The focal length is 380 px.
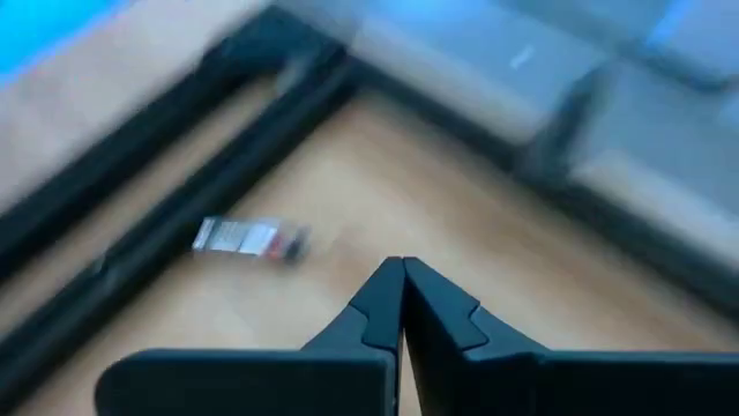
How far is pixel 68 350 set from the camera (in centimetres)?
15.2

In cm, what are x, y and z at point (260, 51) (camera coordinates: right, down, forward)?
(-6.0, -8.6, 20.0)

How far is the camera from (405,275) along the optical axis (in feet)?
0.299

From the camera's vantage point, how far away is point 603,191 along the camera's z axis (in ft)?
0.553

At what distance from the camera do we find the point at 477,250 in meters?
0.166

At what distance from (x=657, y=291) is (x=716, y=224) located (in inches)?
1.61

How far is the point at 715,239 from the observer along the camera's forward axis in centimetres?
15.7

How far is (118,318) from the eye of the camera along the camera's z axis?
0.159 metres

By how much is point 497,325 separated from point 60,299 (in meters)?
0.168

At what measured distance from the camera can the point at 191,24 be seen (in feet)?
0.731

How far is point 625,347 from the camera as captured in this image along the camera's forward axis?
5.81 inches

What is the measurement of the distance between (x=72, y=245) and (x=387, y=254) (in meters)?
0.145

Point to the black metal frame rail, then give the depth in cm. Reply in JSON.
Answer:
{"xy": [174, 220], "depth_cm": 16.5}

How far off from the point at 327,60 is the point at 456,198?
0.321 feet

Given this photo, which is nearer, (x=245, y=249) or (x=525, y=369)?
(x=525, y=369)

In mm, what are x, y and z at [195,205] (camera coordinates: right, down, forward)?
(-79, -3, 167)

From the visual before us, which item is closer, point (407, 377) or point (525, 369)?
point (525, 369)

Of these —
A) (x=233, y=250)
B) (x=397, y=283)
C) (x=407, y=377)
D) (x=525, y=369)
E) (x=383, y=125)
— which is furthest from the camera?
(x=383, y=125)
